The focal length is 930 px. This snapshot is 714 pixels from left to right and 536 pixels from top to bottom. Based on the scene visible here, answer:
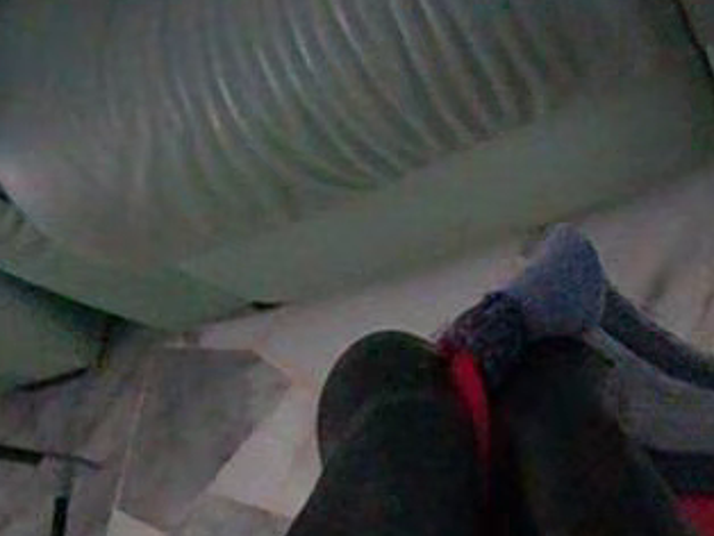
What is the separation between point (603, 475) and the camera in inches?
2.61

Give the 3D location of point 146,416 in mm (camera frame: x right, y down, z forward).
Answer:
(-235, 170, 1031)

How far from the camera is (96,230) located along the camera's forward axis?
73.3 centimetres

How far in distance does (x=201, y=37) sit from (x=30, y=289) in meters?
0.444

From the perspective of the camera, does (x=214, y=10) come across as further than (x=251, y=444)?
No

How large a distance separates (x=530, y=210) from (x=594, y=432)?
69.6 centimetres

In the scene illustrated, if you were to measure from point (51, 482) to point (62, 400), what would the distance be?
105mm

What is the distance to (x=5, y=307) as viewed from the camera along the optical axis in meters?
0.957

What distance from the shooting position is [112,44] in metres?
0.670

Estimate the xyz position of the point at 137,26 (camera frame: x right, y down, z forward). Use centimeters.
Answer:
(-15.3, -16.8, 66.2)

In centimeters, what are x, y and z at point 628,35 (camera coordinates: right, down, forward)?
(16.3, -13.8, 54.4)

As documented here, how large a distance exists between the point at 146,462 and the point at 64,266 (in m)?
0.259

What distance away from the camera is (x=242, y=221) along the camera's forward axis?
0.707 metres

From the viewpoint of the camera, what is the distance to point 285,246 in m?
0.772

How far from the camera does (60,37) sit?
702 millimetres

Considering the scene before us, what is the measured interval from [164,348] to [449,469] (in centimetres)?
102.3

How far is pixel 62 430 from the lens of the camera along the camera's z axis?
1.098 m

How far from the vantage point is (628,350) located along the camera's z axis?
10.1 cm

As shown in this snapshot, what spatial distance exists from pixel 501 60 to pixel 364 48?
85mm

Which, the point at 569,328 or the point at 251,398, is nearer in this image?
the point at 569,328

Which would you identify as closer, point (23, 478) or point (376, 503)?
point (376, 503)

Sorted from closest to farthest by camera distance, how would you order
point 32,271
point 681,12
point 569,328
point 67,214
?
point 569,328 < point 681,12 < point 67,214 < point 32,271

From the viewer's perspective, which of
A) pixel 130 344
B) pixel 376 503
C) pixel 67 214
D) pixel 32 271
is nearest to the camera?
pixel 376 503
